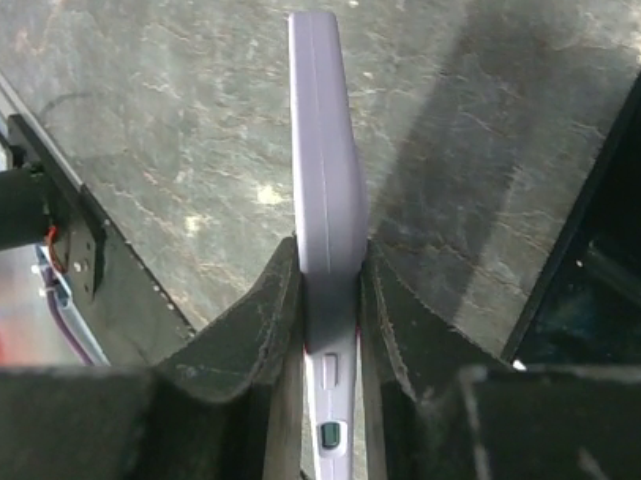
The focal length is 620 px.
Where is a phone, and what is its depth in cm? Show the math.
Position in the image: (327, 195)
Opposite edges: (297, 251), (365, 248)
Span in the image = √((365 - 297)² + (251 - 248)²) = 68 px
Physical span ≈ 1.3 cm
Depth = focal length · physical span / span in the image = 620 · 1.3 / 68 = 11.9 cm
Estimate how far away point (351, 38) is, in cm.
22.5
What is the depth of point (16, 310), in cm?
68.7
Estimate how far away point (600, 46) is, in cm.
15.8
